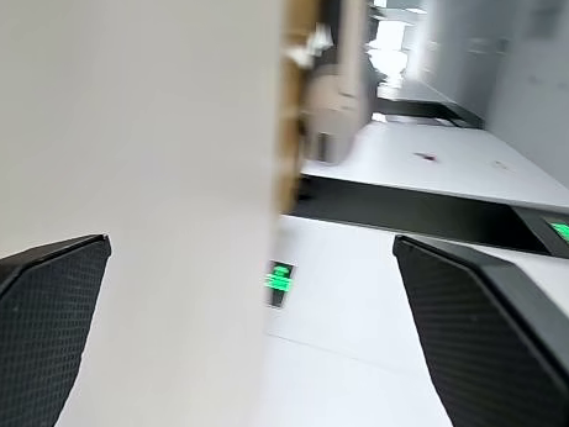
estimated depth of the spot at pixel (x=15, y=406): 0.06 metres
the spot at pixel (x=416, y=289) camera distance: 0.09 metres
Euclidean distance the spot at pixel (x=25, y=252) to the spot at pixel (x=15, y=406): 0.03 metres
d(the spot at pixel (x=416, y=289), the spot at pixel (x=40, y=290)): 0.08 metres
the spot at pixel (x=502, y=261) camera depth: 0.07 metres
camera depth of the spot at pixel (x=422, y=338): 0.09 metres
